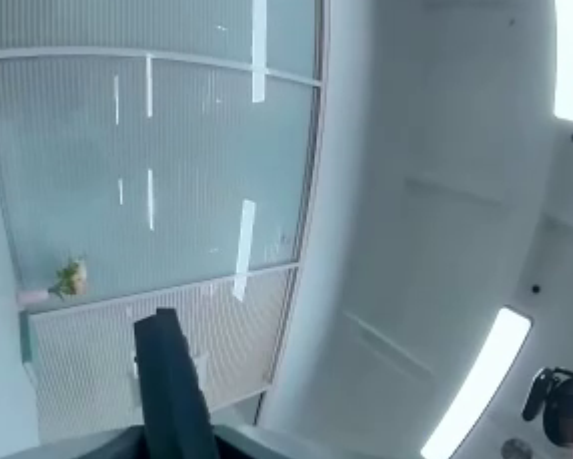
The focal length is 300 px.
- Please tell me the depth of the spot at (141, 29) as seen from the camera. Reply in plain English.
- Roughly 1127 mm from the viewpoint.
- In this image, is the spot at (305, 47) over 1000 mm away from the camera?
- Yes
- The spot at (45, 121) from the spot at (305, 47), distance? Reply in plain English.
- About 1473 mm apart.
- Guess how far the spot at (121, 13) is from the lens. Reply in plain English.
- It's 1051 mm away.
